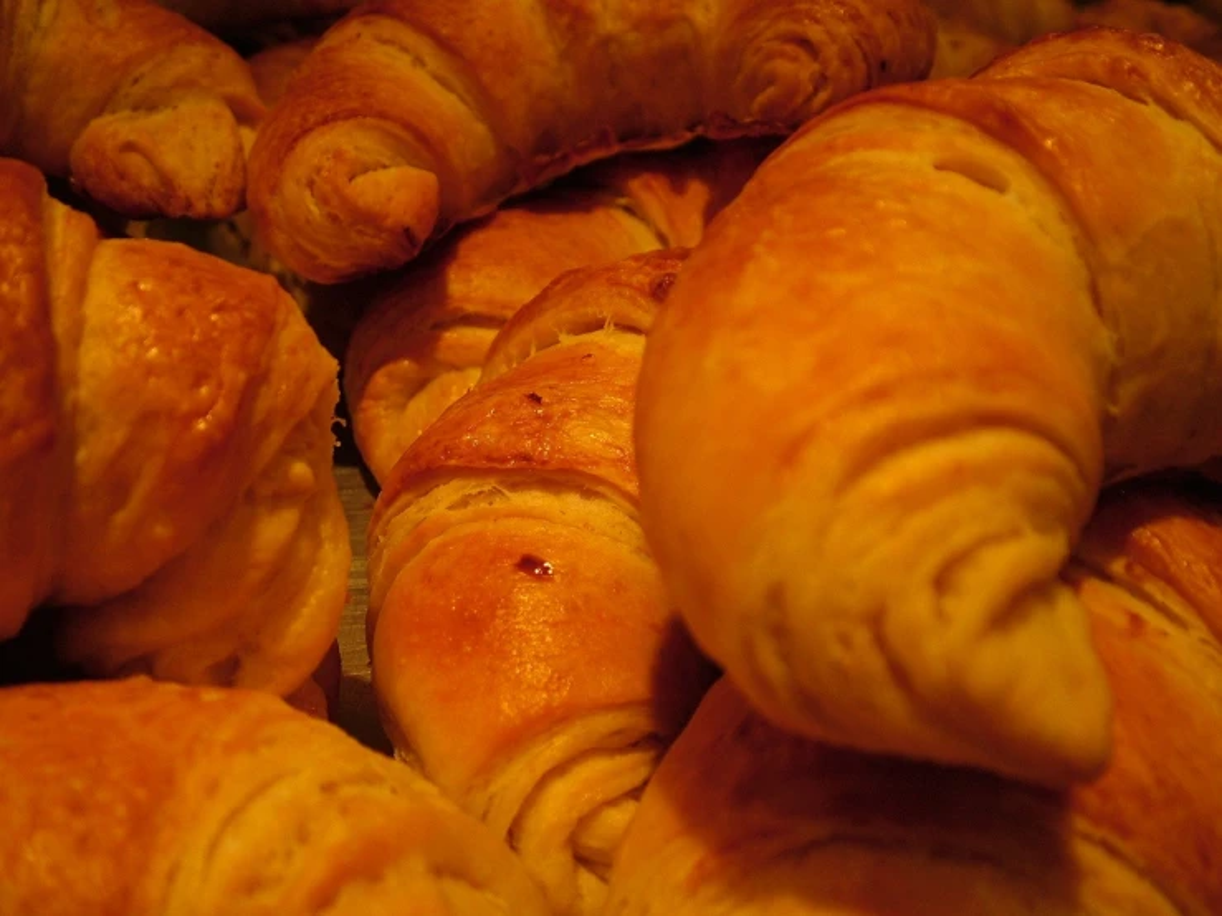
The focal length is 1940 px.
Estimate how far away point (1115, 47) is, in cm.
27.4
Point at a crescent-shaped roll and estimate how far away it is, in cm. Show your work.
Location: (538, 591)
Endpoints: (548, 288), (553, 903)
Span in pixels = sqrt((553 - 548)^2 + (903 - 288)^2) = 615 px
Real span: about 9.2 cm
Depth = focal length * real span / span in pixels = 1940 * 9.2 / 615 = 29.0 cm
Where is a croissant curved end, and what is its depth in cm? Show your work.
Location: (344, 204)
Endpoints: (252, 202), (440, 204)
Span in pixels = sqrt((440 - 252)^2 + (204 - 202)^2) = 188 px
Real span: about 3.5 cm
Depth = focal length * real span / span in pixels = 1940 * 3.5 / 188 = 36.1 cm
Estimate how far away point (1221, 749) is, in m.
0.252
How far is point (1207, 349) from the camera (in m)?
0.260
